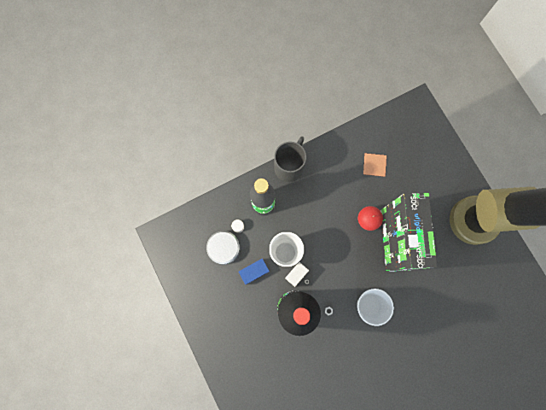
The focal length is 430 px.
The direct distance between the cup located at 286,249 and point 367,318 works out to 267 millimeters.
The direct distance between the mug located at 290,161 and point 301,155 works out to 59 millimeters.
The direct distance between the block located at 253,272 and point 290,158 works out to 325 millimeters.
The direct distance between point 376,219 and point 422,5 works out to 1371 millimeters.
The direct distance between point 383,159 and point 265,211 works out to 363 millimeters.
